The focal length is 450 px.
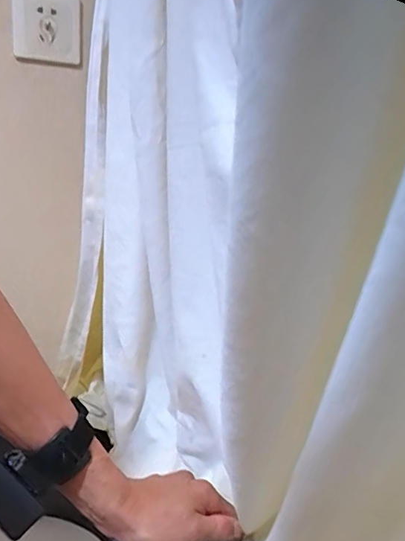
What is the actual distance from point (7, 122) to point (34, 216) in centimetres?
12.9

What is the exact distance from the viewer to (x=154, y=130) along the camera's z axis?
0.45m

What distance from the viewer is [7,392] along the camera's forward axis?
34.4 cm

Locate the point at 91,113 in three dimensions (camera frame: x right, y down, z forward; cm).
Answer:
(-12.9, -18.1, 52.5)

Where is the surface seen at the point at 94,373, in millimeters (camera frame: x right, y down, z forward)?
(-163, 156, 686)

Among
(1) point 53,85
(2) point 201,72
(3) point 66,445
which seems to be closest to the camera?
(2) point 201,72

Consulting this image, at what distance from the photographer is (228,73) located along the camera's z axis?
0.866 ft

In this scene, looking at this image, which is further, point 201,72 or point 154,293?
point 154,293

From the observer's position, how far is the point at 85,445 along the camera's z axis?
36.8cm

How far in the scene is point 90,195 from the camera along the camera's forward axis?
54.7 centimetres

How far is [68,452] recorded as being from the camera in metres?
0.35

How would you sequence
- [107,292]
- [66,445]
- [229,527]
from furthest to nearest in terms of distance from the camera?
[107,292]
[229,527]
[66,445]

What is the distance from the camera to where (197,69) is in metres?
0.31

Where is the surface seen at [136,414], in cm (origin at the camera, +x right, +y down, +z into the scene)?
(-8.1, 17.6, 55.4)

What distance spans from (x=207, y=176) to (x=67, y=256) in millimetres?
388

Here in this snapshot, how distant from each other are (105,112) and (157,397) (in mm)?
345

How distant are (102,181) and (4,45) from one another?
234 mm

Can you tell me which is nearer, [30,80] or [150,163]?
[150,163]

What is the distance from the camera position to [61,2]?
0.58 m

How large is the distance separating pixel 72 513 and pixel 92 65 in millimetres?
538

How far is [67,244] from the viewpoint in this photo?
0.64 metres

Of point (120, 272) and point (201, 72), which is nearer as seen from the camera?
point (201, 72)

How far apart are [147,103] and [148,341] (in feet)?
0.86
